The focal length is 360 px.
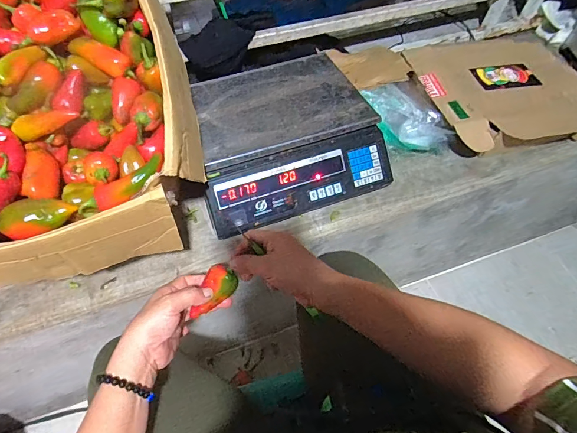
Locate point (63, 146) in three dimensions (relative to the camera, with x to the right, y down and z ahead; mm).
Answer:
(-297, -93, 432)

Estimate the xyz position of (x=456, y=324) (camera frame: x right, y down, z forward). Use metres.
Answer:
(0.146, 0.093, 0.349)

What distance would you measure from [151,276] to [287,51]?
0.59m

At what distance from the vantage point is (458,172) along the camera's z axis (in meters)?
0.77

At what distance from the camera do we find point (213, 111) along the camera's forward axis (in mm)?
640

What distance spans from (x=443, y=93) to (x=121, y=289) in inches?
28.66

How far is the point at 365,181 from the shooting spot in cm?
67.4

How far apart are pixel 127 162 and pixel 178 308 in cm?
18.3

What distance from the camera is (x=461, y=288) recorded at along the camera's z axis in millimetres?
1139

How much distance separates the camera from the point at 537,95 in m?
0.84

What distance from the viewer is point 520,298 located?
115.6 centimetres

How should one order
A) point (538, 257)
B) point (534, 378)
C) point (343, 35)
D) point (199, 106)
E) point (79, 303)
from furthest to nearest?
point (538, 257), point (343, 35), point (199, 106), point (79, 303), point (534, 378)

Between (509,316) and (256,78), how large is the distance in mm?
986

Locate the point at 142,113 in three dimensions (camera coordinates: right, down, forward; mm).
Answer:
(-184, -130, 419)

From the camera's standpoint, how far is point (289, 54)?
32.69 inches

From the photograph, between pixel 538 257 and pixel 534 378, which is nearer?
pixel 534 378

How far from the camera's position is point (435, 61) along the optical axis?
84.1 centimetres

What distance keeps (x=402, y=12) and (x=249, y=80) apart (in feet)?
1.36

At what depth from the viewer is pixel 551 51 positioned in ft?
3.38

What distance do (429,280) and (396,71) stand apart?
619 mm

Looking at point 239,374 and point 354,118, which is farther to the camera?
point 239,374

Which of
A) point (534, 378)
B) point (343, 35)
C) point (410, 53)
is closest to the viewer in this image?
point (534, 378)
